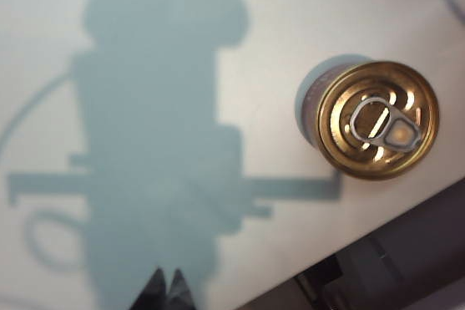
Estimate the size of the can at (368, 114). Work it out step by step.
Actual span ≈ 5.4 cm
Endpoints: (368, 62), (368, 179)
Span in the image = 179 − 62 = 117 px
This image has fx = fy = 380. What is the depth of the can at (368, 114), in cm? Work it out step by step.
Distance from the camera = focal length × actual span ÷ span in the image = 380 × 5.4 ÷ 117 = 17.5 cm
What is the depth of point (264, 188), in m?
0.217
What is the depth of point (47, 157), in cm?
22.1
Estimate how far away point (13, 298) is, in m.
0.239
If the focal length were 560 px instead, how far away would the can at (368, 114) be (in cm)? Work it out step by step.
Distance from the camera = focal length × actual span ÷ span in the image = 560 × 5.4 ÷ 117 = 25.8 cm
